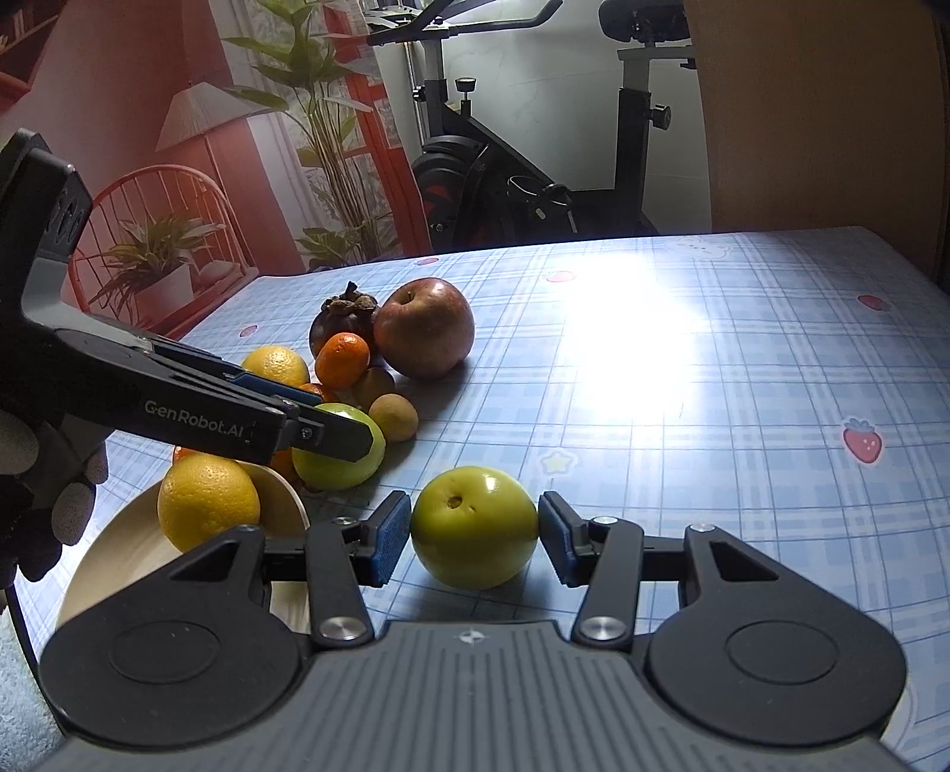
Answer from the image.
If the robot picked up the yellow fruit near (206, 494), would it need to carry it left or right to reach the exercise bike near (486, 196)? Answer: Right
If the robot picked up the yellow fruit near (206, 494), which horizontal direction would it need to carry it to reach the green fruit near (473, 529)? Answer: Right
To bring the exercise bike near (486, 196) over to the green fruit near (473, 529), does the robot need to move it down or up in the image? Answer: Down
To put the yellow fruit near (206, 494) at the exercise bike near (486, 196), which way in the frame must it move? Answer with up or down. Answer: Up
Seen from the camera, does the green fruit near (473, 529) have to move closer or farther to get over to the exercise bike near (486, 196)? Answer: Farther
Is the width of the green fruit near (473, 529) smaller than 2cm? Answer: Nope
